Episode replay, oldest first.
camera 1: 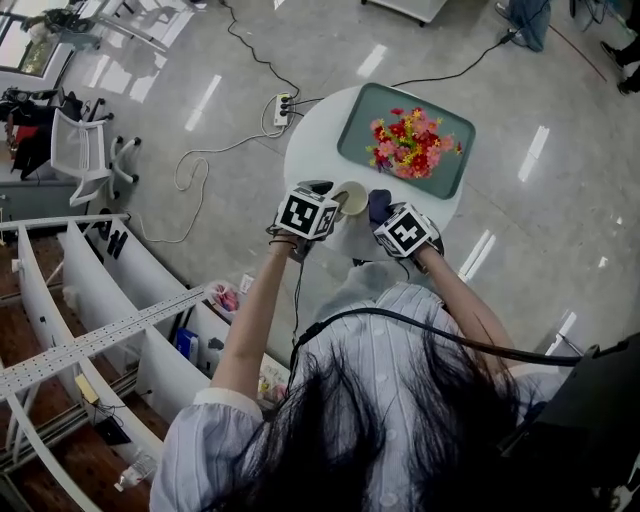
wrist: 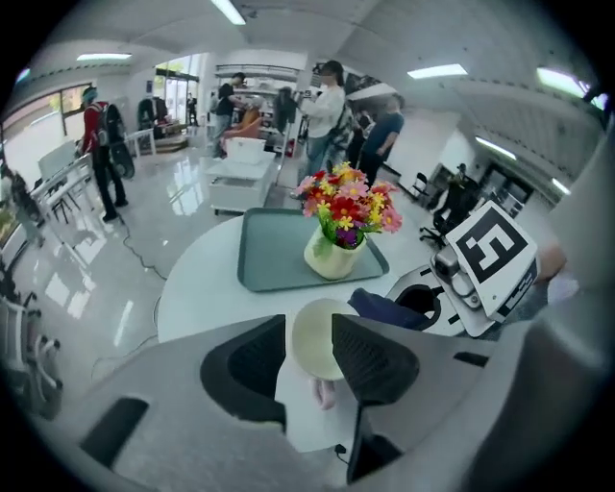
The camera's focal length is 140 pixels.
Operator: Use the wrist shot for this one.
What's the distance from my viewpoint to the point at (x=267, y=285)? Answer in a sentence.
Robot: The camera sees the point at (x=267, y=285) at a depth of 9.5 in.
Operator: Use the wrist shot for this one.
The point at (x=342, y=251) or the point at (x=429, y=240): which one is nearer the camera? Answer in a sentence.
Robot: Of the point at (x=342, y=251) and the point at (x=429, y=240), the camera is closer to the point at (x=342, y=251).
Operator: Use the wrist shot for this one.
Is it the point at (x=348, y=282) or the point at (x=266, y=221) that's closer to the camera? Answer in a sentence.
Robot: Between the point at (x=348, y=282) and the point at (x=266, y=221), the one closer to the camera is the point at (x=348, y=282).
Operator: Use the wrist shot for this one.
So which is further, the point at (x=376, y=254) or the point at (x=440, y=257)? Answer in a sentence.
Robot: Of the point at (x=376, y=254) and the point at (x=440, y=257), the more distant from the viewpoint is the point at (x=376, y=254).
